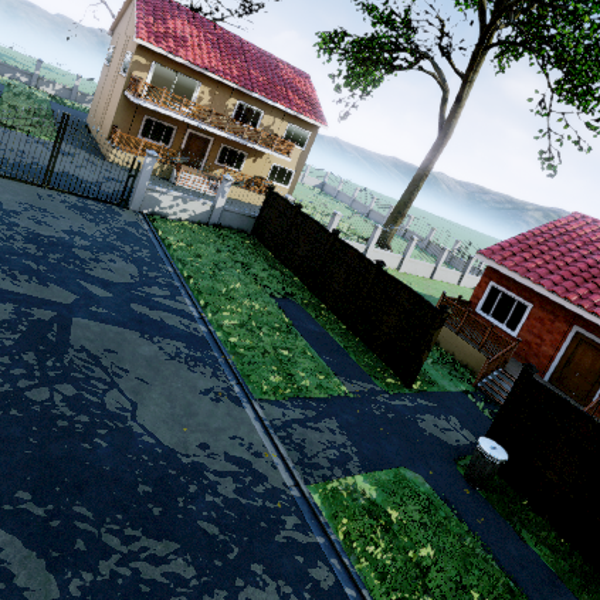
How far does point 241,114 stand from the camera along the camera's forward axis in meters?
28.7

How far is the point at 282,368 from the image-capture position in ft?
38.1

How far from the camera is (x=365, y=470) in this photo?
9.28 meters

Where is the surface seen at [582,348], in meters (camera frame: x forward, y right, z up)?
(15.25, 9.64, -1.59)

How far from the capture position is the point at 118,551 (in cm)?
616

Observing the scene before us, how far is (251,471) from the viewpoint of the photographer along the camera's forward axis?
27.0 ft

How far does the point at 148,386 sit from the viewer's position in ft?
30.0

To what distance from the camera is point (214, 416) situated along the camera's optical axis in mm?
9119

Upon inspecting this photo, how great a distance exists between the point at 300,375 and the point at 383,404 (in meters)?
2.28

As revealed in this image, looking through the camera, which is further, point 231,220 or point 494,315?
point 231,220

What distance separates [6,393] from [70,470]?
1.84 meters

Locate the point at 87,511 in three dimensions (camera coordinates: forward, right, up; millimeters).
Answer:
(6462, -2713, -2660)

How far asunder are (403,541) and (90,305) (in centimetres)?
812

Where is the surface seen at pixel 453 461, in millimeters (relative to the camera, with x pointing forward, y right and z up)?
(10696, 3513, -3600)

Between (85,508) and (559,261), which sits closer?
(85,508)

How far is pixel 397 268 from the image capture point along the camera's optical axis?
91.4 ft

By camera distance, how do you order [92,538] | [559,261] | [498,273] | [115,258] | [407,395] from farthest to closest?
[498,273] → [559,261] → [115,258] → [407,395] → [92,538]

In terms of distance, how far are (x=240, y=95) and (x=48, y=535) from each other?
2719cm

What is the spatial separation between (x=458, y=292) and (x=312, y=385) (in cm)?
2054

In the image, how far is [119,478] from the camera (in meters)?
7.08

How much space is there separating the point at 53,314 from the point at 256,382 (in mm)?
4537

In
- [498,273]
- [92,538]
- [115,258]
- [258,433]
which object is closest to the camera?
[92,538]

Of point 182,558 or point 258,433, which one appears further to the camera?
point 258,433
